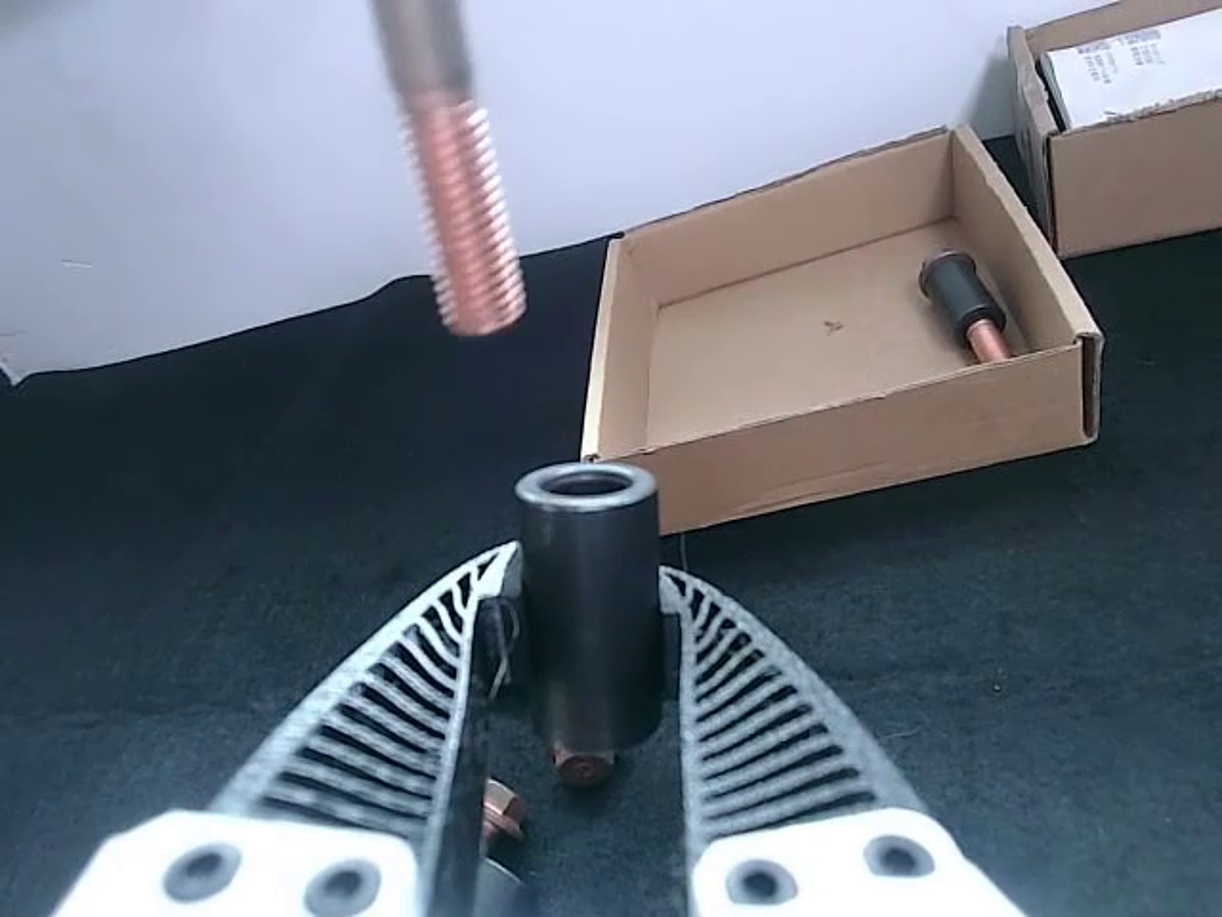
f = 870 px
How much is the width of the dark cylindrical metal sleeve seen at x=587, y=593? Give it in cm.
It's about 2.0 centimeters across.
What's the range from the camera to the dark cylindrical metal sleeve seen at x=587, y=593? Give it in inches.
Roughly 4.7 inches from the viewpoint.
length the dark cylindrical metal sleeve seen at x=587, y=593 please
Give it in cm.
It measures roughly 4.3 centimeters.
